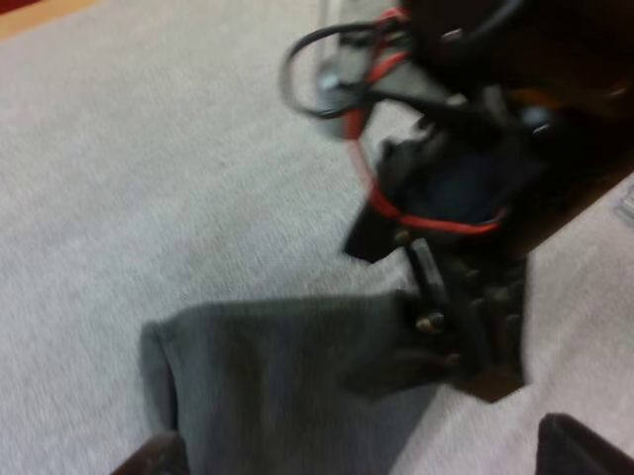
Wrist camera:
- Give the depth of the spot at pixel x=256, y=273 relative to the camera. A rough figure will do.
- 44 cm
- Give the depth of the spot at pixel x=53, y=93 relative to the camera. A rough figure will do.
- 49 cm
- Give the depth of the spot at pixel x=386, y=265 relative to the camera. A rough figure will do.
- 46 cm
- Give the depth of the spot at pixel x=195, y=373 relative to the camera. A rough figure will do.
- 39 cm
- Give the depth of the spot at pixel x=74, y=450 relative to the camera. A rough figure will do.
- 36 cm
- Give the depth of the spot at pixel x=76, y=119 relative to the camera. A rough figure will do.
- 49 cm
